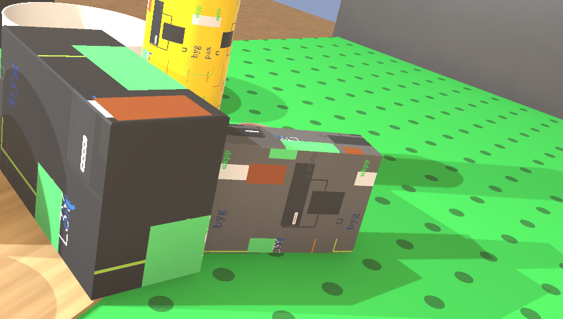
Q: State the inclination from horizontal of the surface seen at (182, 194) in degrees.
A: 90 deg
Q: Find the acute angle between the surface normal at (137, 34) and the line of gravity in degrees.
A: 82 deg
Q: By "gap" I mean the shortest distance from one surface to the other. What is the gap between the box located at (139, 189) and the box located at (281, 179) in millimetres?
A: 6mm
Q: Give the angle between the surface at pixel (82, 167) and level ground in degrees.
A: 90 deg
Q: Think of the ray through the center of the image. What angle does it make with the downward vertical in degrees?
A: 67 deg
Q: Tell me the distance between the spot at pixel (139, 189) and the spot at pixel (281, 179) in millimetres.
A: 79mm
